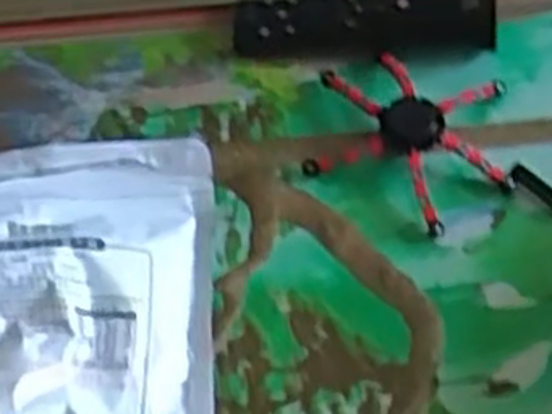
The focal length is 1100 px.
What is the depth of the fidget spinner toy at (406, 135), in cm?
59.6
